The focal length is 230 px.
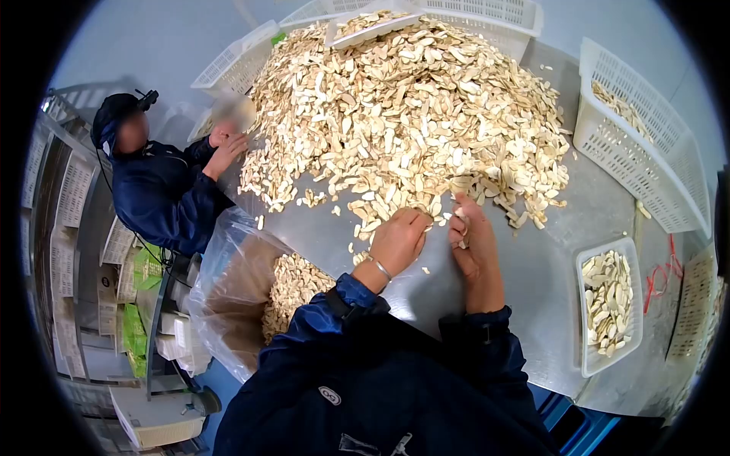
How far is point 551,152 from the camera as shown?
0.360 m

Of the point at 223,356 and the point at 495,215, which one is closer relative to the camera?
the point at 495,215

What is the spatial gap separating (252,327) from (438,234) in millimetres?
879

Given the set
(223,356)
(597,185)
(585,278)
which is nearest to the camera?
(585,278)

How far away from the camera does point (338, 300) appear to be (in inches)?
14.37

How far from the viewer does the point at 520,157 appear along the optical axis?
371 mm

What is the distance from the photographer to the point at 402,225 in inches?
14.62

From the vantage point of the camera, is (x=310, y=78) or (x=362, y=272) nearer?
(x=362, y=272)

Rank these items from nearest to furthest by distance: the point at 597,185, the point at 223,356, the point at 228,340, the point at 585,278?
the point at 585,278 < the point at 597,185 < the point at 223,356 < the point at 228,340

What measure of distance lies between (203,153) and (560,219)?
1172 mm

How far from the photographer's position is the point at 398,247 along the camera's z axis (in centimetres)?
36.4

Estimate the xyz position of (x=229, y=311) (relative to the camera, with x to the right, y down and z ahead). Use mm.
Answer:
(-524, 318, 744)

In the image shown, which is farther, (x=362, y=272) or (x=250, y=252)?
(x=250, y=252)

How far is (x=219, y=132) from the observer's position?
744 mm

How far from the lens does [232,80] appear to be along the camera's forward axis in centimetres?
83.0

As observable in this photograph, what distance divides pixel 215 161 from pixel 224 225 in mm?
253

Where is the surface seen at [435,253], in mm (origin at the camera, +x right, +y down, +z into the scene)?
(135, 49, 431)

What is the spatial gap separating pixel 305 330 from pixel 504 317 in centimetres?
31.2

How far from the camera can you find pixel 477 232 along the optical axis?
32.3cm

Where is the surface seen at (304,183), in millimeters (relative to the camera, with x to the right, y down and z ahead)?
(-153, -112, 570)

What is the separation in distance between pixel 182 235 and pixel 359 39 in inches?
28.57

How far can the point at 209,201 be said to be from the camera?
0.630 meters

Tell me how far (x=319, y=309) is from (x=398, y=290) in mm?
153
